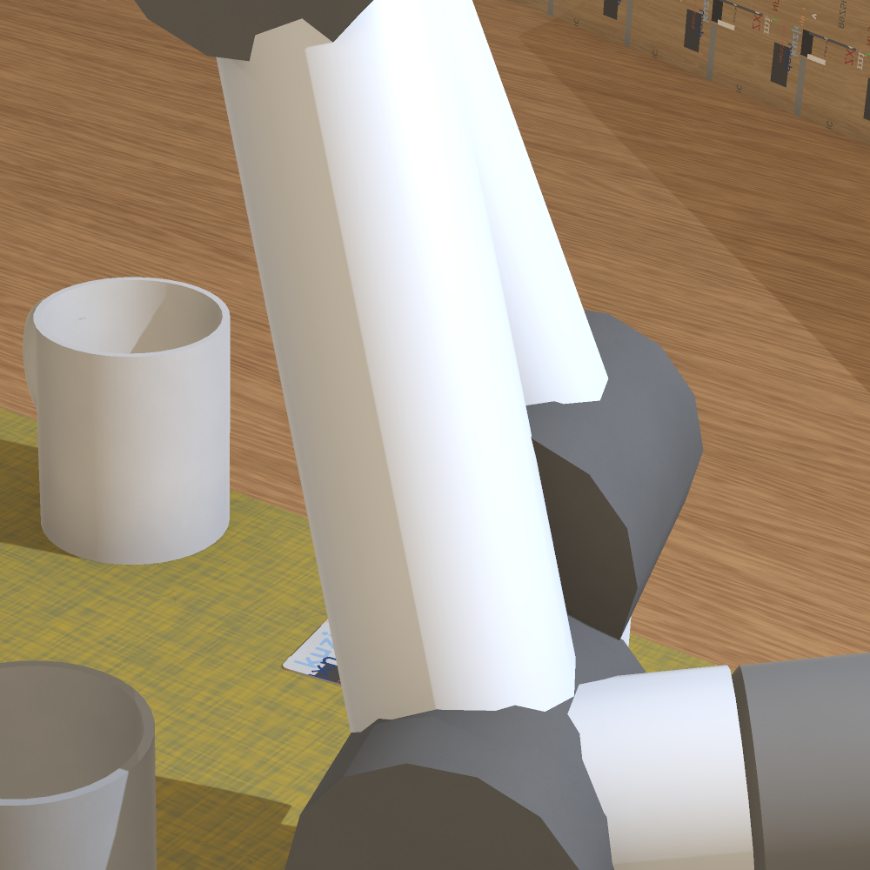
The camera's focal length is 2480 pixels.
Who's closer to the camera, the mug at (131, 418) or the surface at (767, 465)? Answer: the mug at (131, 418)
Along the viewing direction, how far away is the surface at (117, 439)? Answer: 38.5 inches
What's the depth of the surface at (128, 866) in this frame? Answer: 27.5 inches
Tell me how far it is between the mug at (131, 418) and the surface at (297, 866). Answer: 14.0 inches
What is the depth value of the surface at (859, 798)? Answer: 25.3 inches
